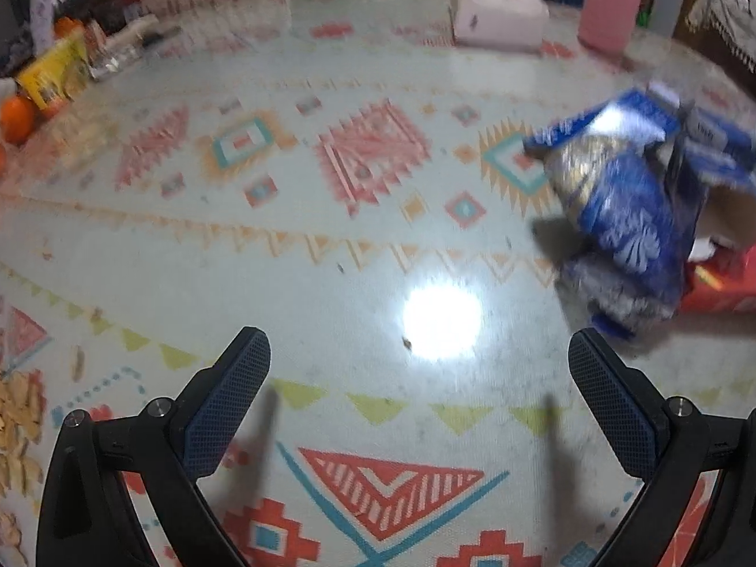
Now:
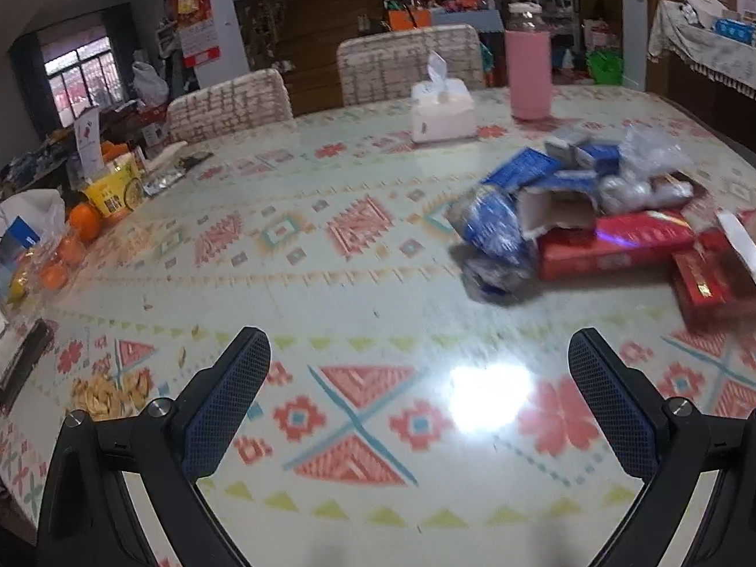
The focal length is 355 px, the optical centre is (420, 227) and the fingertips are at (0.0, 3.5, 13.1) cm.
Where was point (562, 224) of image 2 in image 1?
[721, 238]
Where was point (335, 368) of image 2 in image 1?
[329, 456]
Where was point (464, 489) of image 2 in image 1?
out of view
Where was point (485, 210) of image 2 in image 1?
[619, 183]
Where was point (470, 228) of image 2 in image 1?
[599, 214]
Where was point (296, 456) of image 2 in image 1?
out of view
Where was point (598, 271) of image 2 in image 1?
[727, 312]
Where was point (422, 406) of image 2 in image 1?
[493, 540]
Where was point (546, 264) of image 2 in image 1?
[687, 296]
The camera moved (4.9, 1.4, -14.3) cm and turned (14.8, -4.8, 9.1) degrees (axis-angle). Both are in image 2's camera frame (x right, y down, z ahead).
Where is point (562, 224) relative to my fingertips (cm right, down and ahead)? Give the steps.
Match in image 1: (721, 238)
Lens distortion: too large to triangulate
Depth by eye ≈ 24.8 cm
Right of the camera ≈ 10.5 cm
Down from the camera ≈ -0.3 cm
Offset = (right, down, depth) - fingertips = (10.5, -0.3, 24.8) - (0.0, 3.5, 13.1) = (10.5, -3.8, 11.7) cm
Between the fingers? no
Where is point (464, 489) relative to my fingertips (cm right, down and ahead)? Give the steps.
Match in image 1: out of view, so can't triangulate
Depth by eye ≈ 14.9 cm
Right of the camera ≈ 2.3 cm
Down from the camera ≈ 13.8 cm
Offset = (right, down, depth) - fingertips = (2.3, 13.8, 14.9) - (0.0, 3.5, 13.1) = (2.3, 10.3, 1.8) cm
Between the fingers? no
